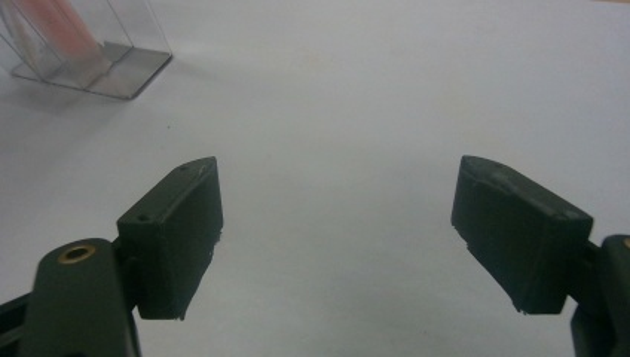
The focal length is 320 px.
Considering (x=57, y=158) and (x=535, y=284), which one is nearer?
(x=535, y=284)

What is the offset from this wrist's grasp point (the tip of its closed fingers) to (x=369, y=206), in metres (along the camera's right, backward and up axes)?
(0.020, -0.056, -0.006)

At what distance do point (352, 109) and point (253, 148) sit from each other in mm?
69

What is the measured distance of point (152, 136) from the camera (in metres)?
0.21

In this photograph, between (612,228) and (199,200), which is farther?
(612,228)

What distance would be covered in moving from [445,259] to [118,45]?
0.25 meters

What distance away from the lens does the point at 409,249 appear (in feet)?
0.50

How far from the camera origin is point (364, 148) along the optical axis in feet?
0.63

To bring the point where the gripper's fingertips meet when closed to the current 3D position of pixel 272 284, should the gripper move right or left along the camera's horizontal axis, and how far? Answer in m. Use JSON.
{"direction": "left", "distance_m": 0.028}

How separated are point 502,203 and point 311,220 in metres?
0.10

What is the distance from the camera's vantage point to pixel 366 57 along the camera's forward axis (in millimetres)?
243

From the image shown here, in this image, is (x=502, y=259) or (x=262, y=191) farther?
(x=262, y=191)

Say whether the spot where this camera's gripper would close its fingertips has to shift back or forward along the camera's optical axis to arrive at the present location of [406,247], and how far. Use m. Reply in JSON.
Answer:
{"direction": "forward", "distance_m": 0.042}

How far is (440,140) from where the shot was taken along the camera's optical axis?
0.627ft

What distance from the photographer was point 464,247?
152mm

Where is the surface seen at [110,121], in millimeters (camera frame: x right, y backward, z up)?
(-140, -221, 40)

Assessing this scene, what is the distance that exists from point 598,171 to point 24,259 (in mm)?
304

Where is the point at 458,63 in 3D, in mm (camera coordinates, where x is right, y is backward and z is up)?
(105, -232, 84)

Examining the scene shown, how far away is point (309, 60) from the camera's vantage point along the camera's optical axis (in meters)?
0.25

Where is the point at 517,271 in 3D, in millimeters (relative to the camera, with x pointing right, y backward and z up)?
(47, -74, -21)

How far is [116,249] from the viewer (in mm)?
71

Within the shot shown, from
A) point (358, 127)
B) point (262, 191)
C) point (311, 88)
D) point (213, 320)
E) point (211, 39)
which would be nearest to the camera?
point (213, 320)

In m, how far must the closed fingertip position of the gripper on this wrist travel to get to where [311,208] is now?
0.06

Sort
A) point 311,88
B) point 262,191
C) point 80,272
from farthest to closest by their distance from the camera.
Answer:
point 311,88, point 262,191, point 80,272

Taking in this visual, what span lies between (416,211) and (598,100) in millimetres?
147

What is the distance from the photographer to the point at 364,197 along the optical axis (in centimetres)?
17.2
